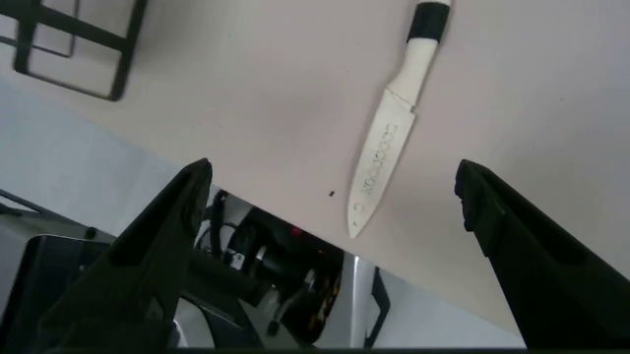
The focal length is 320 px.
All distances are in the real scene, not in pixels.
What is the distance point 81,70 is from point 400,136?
0.309m

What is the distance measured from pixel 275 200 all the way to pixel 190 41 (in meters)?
0.159

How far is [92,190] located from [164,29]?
3.820 ft

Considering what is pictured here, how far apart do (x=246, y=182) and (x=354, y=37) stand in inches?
5.85

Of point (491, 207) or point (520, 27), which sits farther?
point (520, 27)

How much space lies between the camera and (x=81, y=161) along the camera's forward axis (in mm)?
1189

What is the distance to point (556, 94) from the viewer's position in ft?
0.716

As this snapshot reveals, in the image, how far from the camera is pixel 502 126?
228 mm

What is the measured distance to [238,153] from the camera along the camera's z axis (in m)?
0.281

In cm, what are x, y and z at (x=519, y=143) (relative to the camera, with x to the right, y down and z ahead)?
(14.7, -2.4, 22.6)

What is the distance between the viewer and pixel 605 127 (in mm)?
214

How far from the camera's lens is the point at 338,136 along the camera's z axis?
25.7cm

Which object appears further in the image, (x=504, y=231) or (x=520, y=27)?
(x=520, y=27)

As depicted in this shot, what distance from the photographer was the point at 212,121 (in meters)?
0.284

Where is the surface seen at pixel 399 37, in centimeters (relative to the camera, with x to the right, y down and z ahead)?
(6.5, -10.4, 23.9)

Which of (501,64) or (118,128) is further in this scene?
(118,128)

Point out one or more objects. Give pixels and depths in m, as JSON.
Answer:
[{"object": "white knife", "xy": [388, 138], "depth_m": 0.245}]

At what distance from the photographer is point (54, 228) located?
0.332 meters
